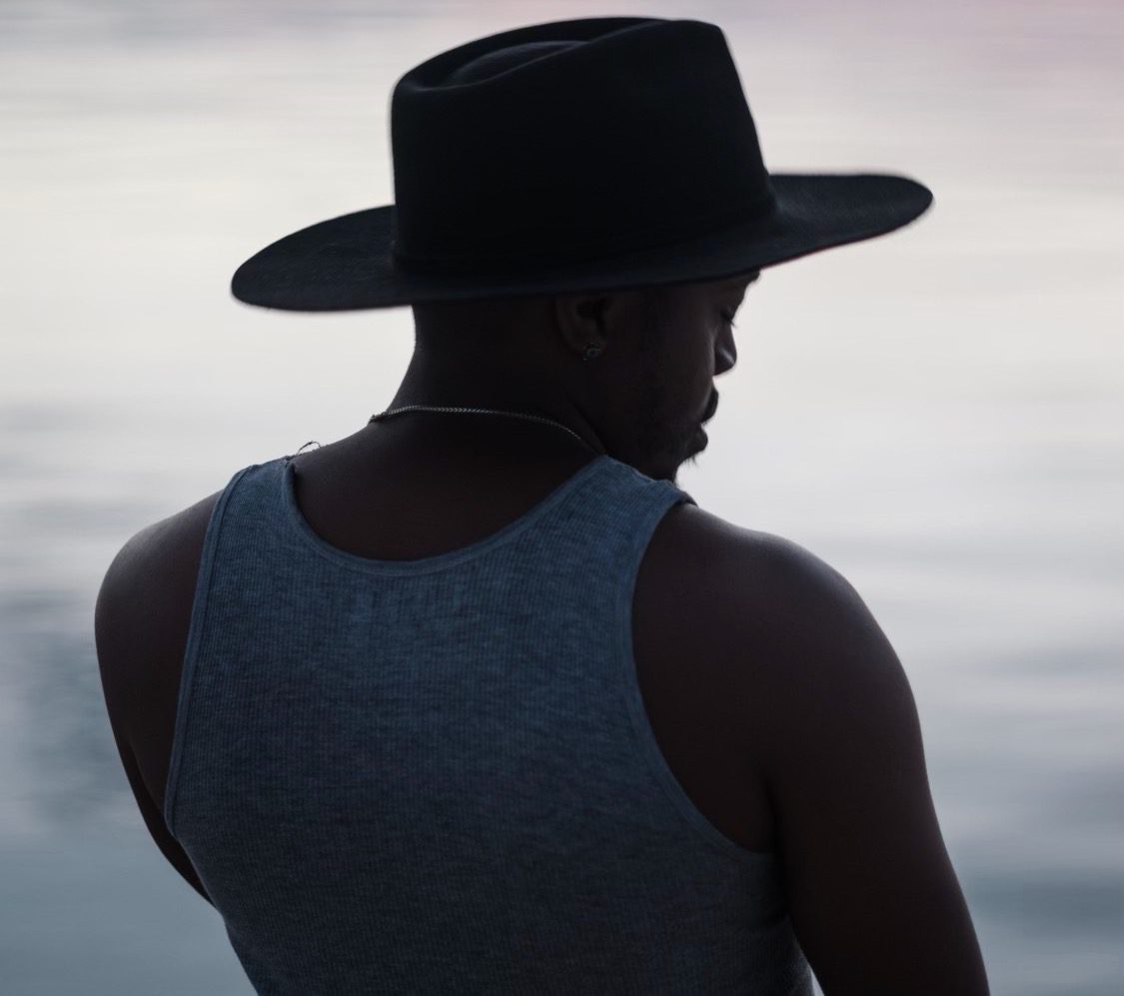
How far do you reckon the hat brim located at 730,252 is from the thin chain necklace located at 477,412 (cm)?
17 cm
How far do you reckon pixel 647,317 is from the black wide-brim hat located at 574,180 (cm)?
9 cm
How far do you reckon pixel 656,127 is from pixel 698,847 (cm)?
39 cm
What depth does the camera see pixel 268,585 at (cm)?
155 cm
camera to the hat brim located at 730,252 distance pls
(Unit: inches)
63 in
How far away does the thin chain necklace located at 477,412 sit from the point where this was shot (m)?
1.58 m
